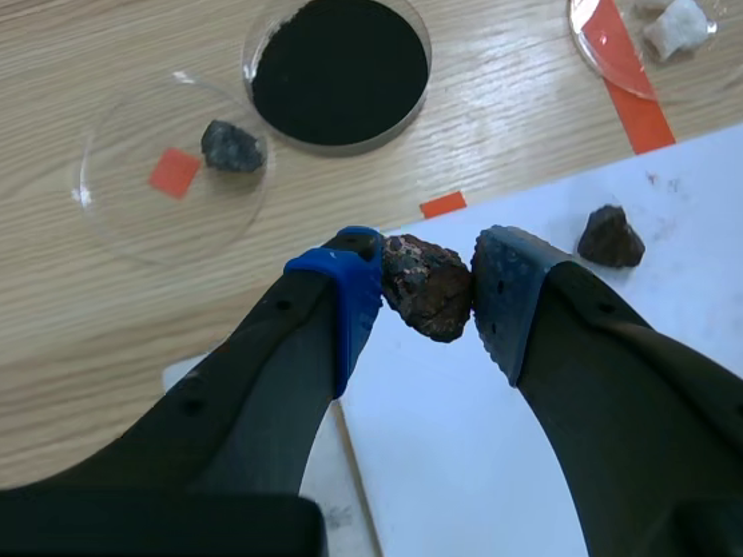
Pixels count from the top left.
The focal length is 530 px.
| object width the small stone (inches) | 0.8 |
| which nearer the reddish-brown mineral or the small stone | reddish-brown mineral |
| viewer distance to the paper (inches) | 8.9 |
